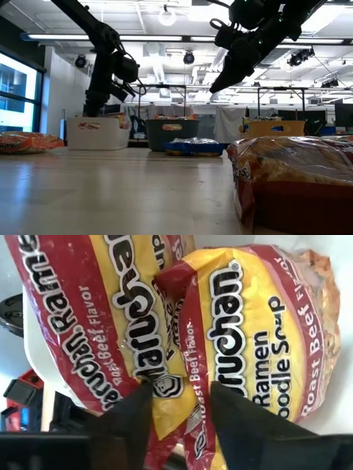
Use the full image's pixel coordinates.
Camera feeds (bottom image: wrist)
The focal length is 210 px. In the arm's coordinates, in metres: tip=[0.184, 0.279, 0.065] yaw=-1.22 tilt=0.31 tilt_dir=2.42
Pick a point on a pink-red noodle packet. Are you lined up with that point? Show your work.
Pink-red noodle packet: pixel (241, 347)
Going straight down, the gripper lands at: (184, 391)
Offset right in the picture: about 0.024 m
Offset up in the picture: about 0.026 m
Picture right, in the arm's axes = (cos(yaw), sin(yaw)) = (cos(-1.22), sin(-1.22)) = (0.344, -0.939)
Picture up, in the arm's axes = (-sin(yaw), cos(yaw)) = (0.939, 0.344)
Move = offset right * picture right + offset up * picture up = 0.024 * (0.344, -0.939) + 0.026 * (0.939, 0.344) = (0.033, -0.014) m
New position = tip + move = (0.184, 0.279) + (0.033, -0.014) = (0.217, 0.265) m
Length of the move = sqrt(0.033^2 + (-0.014)^2) = 0.036 m
Lined up (within 0.02 m)? 0.036 >= 0.02, so no
